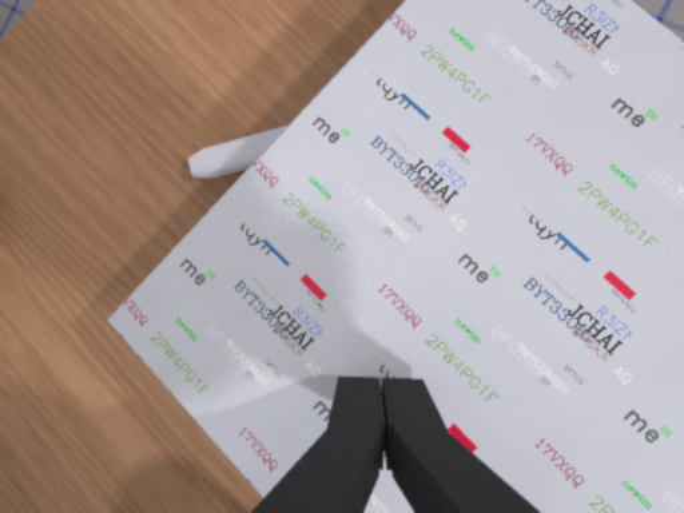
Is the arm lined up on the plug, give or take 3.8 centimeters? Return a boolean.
false
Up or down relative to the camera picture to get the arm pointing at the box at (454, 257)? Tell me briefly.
Up, in its own frame.
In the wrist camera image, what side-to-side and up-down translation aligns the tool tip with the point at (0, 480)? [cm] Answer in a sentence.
It needs 15 centimeters left and 6 centimeters down.
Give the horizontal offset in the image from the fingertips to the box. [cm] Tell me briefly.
About 2 centimeters right.
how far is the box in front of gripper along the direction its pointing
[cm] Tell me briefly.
The box: 1 centimeter.
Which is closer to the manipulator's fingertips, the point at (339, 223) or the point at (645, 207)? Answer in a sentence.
It would be the point at (339, 223).
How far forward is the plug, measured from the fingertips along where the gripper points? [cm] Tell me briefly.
6 centimeters in the pointing direction.
